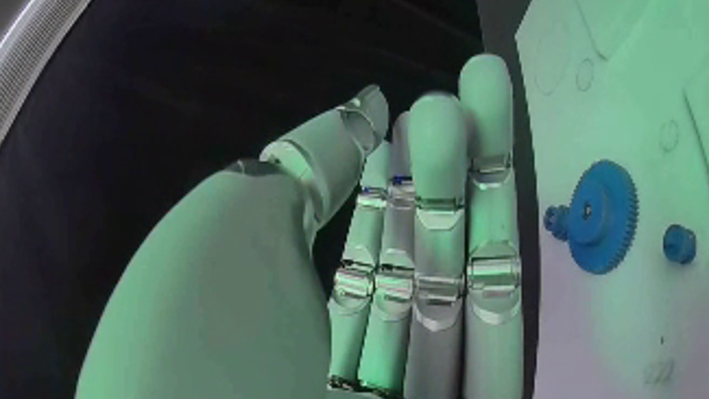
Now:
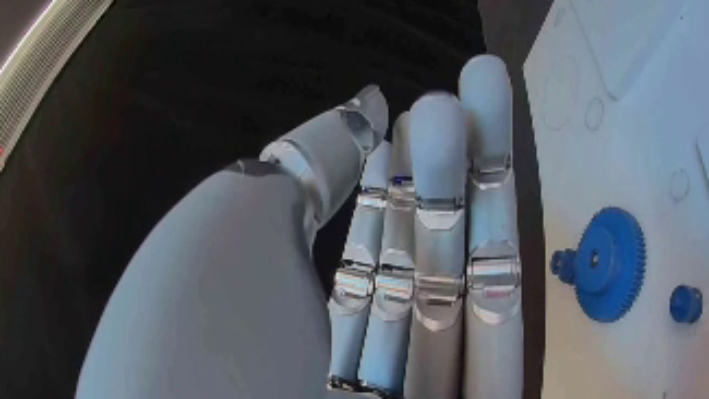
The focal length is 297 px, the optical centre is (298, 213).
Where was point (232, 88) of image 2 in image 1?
[226, 65]
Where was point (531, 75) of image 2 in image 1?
[524, 44]
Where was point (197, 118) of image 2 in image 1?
[191, 96]
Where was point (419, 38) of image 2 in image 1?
[413, 13]
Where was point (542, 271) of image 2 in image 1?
[536, 231]
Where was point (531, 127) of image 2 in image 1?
[523, 93]
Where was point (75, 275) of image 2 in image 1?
[71, 257]
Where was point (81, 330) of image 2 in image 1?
[79, 311]
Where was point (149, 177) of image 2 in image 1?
[144, 156]
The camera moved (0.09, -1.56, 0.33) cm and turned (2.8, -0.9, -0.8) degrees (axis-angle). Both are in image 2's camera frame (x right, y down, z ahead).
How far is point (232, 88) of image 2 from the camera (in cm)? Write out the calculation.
Match in image 1: (226, 65)
Lens distortion: too large to triangulate
Depth by eye ~ 83.2 cm
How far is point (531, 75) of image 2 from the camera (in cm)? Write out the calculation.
Match in image 1: (524, 44)
Lens distortion: too large to triangulate
Depth by eye ~ 28.7 cm
